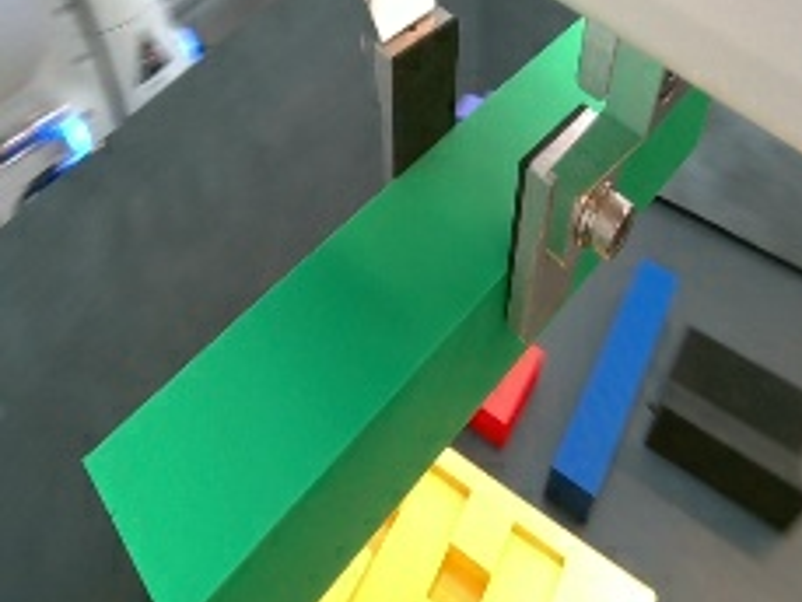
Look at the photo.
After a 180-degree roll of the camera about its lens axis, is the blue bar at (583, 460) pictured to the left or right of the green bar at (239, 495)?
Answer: left
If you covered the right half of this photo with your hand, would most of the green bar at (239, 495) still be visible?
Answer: yes
